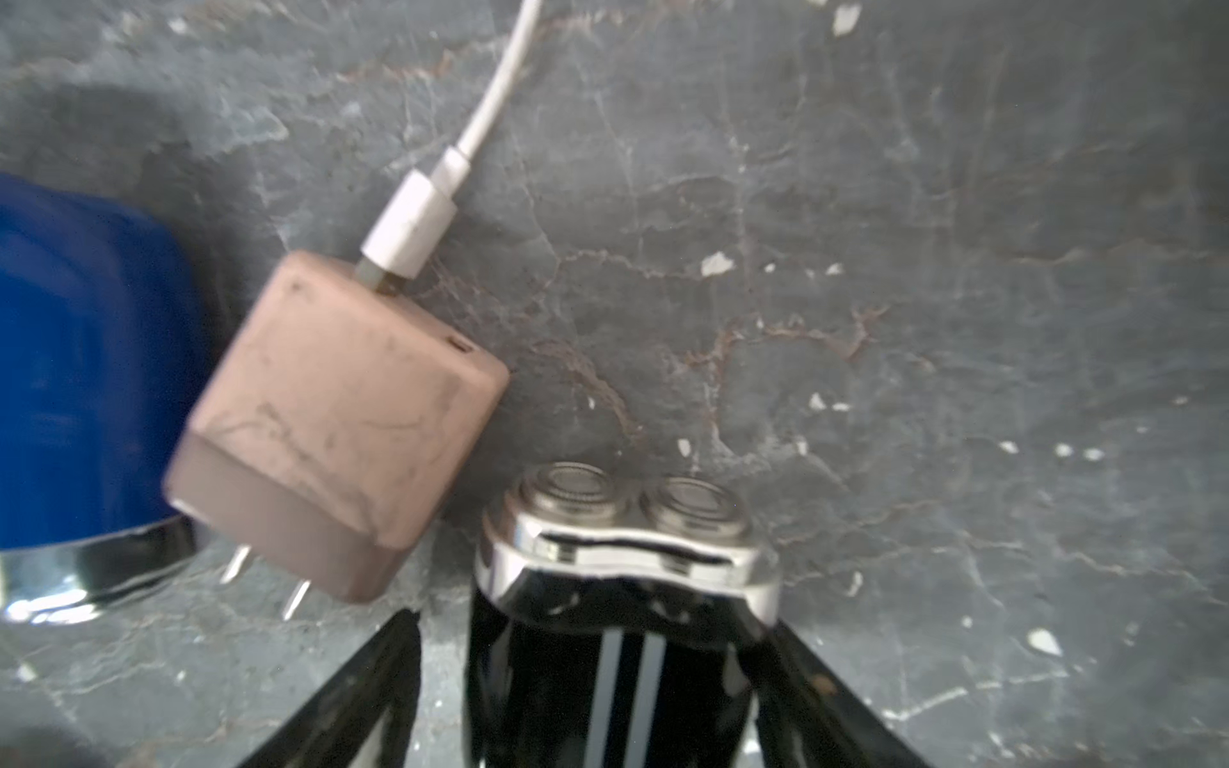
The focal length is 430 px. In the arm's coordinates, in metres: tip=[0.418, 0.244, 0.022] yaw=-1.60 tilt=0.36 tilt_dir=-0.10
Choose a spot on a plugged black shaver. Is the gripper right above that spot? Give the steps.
Plugged black shaver: pixel (619, 565)
Going straight down, the gripper lands at: (594, 629)
Gap right in the image ≈ 0.003 m
Gap up in the image ≈ 0.026 m
Image right, in the arm's axes = (cos(yaw), sin(yaw)) = (cos(-1.60), sin(-1.60)) = (-0.029, -1.000)
Image up, in the arm's axes = (-sin(yaw), cos(yaw)) = (1.000, -0.029)
Move = gap right · image right + gap up · image up = 0.003 · (-0.029, -1.000) + 0.026 · (1.000, -0.029) = (0.026, -0.004) m
New position = tip + move = (0.418, 0.244) + (0.026, -0.004) = (0.444, 0.240) m
Distance to move = √(0.026² + (-0.004)²) = 0.026 m
Lined up (within 0.02 m)? 0.026 ≥ 0.02, so no
